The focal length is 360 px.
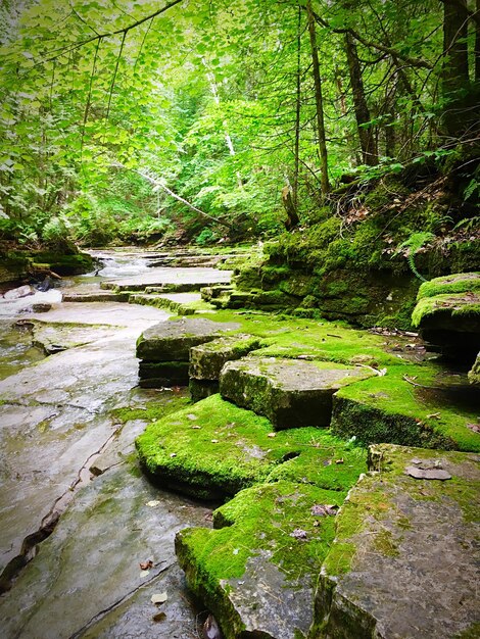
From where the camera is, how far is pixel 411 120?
474 centimetres

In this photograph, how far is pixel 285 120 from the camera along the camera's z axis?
22.0 ft

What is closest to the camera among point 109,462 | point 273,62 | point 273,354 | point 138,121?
point 109,462

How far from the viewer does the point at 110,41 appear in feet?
16.5

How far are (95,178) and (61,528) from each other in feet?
16.1

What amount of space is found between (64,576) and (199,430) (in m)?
1.13

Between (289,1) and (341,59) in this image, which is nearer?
(289,1)

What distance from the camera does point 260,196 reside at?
1402cm

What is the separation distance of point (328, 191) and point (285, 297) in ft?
5.82

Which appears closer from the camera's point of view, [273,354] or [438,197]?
[273,354]

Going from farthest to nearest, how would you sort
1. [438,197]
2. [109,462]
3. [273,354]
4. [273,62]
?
[273,62] → [438,197] → [273,354] → [109,462]

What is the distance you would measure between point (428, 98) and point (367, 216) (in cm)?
316

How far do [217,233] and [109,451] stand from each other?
62.6ft

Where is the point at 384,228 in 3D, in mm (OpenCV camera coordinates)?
(1687, -1067, 4195)

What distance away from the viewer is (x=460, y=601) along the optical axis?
0.89 m

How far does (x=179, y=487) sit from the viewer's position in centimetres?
225

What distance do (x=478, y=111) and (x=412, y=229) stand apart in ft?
5.62

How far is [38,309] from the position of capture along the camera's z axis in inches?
351

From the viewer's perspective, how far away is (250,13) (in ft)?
18.0

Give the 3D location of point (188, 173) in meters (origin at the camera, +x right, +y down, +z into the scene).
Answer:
(-3.33, -9.47, 23.22)

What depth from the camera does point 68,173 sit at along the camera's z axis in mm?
15820

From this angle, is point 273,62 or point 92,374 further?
point 273,62

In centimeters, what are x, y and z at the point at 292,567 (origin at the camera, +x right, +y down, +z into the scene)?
(20, 94, 137)
